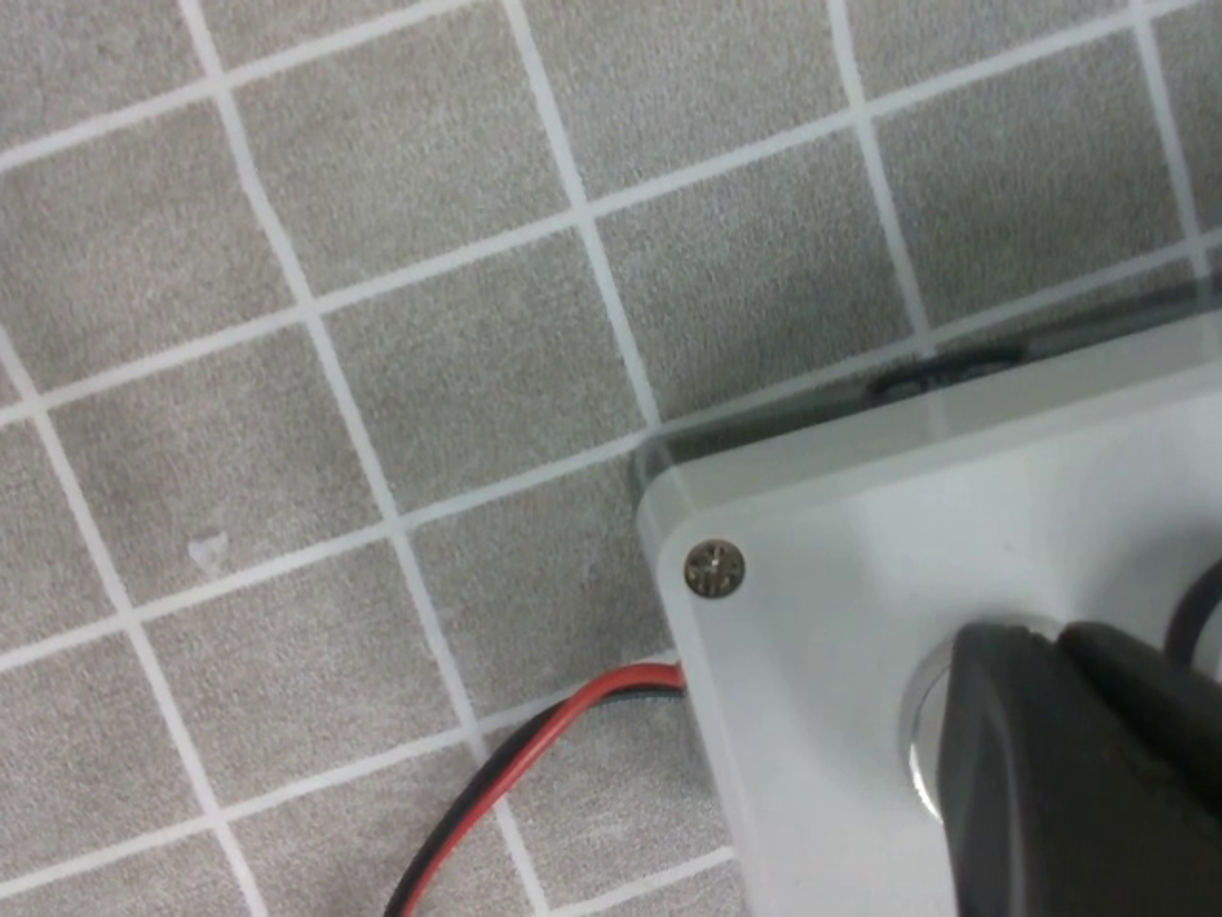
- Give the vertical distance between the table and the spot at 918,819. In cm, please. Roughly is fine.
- 7 centimetres
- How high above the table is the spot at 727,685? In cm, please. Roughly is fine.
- 6 centimetres
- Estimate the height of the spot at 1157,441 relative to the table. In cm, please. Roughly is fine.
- 7 centimetres
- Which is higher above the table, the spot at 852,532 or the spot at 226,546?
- the spot at 852,532
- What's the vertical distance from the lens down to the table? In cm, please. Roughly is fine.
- 19 centimetres
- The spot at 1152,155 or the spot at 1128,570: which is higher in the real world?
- the spot at 1128,570
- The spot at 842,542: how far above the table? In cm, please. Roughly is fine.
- 7 centimetres
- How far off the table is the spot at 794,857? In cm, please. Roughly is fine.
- 6 centimetres
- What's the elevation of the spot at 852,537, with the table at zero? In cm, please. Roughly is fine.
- 7 centimetres
